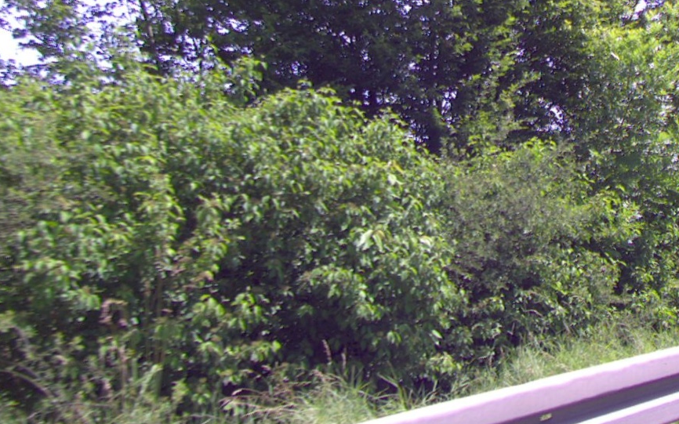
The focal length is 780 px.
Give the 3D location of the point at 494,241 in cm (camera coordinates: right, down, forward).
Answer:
(143, 27, 707)

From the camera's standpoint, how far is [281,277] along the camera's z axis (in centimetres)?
572

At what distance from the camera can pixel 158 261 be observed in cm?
490

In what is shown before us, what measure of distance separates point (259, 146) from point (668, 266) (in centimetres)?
531

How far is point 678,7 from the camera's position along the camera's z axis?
31.9 feet

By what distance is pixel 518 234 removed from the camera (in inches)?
258

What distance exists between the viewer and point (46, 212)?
4535 millimetres

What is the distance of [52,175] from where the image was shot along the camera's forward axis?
462 cm

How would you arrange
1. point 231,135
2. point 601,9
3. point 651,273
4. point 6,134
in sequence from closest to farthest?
point 6,134 → point 231,135 → point 651,273 → point 601,9

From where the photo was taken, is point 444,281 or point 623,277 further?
point 623,277

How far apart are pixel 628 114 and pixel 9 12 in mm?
8235

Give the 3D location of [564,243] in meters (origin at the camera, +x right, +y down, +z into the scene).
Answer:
(2.21, 0.30, 7.47)

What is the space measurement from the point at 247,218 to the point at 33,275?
1810mm

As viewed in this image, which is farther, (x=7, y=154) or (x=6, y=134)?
(x=6, y=134)

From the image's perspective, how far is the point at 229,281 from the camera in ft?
17.6

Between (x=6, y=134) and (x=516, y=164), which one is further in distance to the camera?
(x=516, y=164)

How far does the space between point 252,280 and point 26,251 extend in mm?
1811

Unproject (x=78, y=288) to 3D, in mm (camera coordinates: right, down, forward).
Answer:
(-1429, 401, 4534)

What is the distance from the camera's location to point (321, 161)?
5.72m

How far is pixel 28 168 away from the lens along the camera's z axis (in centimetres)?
441

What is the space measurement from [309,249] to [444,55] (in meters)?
3.69

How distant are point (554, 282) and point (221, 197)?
3.11 metres

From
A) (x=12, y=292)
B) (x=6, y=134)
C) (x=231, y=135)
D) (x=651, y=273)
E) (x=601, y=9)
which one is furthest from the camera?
(x=601, y=9)
